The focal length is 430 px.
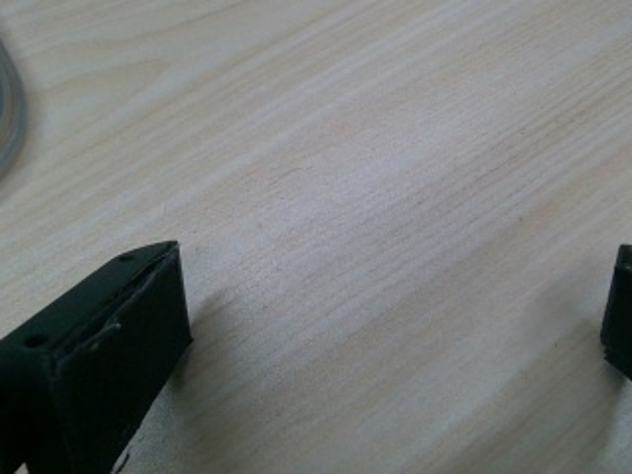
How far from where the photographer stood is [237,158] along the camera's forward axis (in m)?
0.122

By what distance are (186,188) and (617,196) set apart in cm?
11.5

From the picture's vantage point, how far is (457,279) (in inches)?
3.97

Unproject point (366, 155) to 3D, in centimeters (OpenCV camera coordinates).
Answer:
(1.4, -2.3, 11.9)

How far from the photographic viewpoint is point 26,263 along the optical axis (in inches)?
4.48

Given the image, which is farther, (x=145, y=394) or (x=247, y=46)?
(x=247, y=46)

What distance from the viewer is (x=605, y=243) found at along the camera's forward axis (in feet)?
0.331

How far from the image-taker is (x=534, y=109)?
0.396ft

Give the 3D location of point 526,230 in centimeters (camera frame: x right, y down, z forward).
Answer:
(5.4, -0.2, 10.4)

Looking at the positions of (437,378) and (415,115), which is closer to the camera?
(437,378)

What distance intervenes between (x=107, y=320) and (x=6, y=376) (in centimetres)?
1.3

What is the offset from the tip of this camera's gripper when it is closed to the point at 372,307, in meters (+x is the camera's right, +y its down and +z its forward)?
(-0.007, 0.009, -0.012)

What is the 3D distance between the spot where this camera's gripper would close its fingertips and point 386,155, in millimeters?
31

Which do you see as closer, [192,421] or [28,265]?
[192,421]

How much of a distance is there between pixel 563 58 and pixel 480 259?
0.078 m

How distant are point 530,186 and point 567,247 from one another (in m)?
0.019

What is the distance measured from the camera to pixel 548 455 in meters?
0.083

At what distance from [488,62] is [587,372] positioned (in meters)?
0.095

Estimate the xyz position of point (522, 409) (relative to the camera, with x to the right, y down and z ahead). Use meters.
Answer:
(0.044, 0.037, 0.087)

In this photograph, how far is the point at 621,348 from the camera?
0.077 m

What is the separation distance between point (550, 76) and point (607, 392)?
0.093 metres

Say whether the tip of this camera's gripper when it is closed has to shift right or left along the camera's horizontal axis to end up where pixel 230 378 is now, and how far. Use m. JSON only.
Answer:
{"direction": "left", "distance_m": 0.039}

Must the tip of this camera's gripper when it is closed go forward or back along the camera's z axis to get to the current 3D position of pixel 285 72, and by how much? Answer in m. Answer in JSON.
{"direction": "forward", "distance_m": 0.023}

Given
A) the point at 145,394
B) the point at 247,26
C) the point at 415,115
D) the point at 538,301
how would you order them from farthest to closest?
the point at 247,26
the point at 415,115
the point at 538,301
the point at 145,394

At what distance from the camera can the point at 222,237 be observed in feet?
0.366

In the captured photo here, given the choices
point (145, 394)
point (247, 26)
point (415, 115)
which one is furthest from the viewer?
point (247, 26)

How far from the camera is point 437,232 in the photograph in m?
0.107
